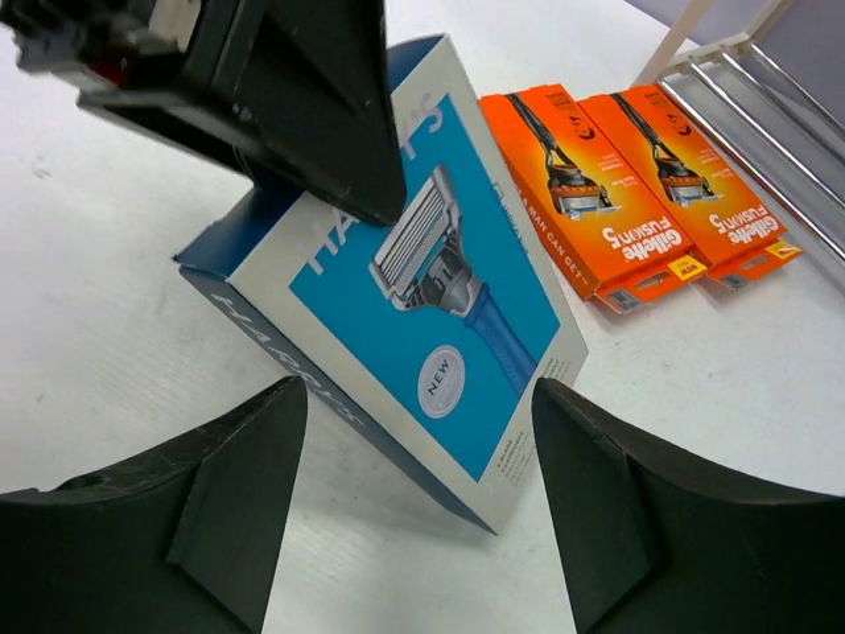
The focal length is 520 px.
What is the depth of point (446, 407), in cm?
21.2
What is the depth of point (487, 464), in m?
0.243
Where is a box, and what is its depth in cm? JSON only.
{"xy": [734, 231], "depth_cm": 39.6}
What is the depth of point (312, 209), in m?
0.149
